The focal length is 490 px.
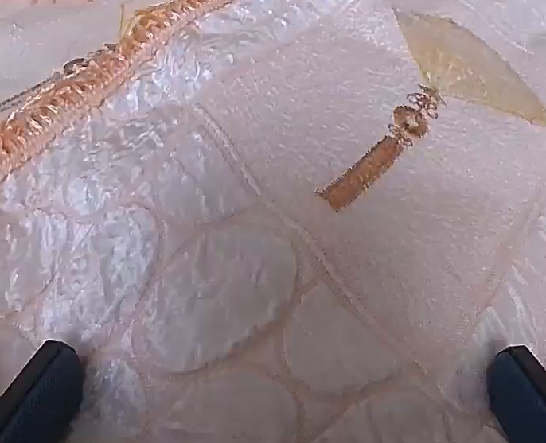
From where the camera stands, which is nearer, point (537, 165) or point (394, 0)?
point (537, 165)

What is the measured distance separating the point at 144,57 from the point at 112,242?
0.243 feet

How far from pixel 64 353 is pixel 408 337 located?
7.6 centimetres

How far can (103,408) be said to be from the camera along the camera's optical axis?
9.6cm

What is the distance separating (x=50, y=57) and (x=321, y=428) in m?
0.170

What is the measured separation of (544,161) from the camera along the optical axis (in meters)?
0.136

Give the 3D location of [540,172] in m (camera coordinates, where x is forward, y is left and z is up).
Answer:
(0.133, -0.081, 0.015)

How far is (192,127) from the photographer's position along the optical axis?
0.462 feet

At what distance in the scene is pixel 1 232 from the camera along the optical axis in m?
0.125

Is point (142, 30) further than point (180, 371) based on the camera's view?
Yes

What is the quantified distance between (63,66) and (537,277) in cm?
17.7

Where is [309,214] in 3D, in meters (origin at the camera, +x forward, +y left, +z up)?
(0.125, -0.009, 0.002)

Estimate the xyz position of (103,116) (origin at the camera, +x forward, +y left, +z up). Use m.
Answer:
(0.147, 0.054, 0.033)

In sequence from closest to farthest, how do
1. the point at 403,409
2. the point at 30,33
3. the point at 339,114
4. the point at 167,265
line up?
the point at 403,409 < the point at 167,265 < the point at 339,114 < the point at 30,33

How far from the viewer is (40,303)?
0.112 m

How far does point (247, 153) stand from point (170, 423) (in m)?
0.075

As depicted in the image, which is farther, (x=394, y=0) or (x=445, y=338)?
(x=394, y=0)

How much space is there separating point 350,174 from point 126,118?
7.0cm

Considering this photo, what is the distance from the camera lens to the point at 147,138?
13.9 cm

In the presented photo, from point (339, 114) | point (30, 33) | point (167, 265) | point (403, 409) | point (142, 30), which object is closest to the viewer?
point (403, 409)

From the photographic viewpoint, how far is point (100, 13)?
193 millimetres

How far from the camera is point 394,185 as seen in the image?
0.433ft

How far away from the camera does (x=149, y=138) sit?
139 millimetres
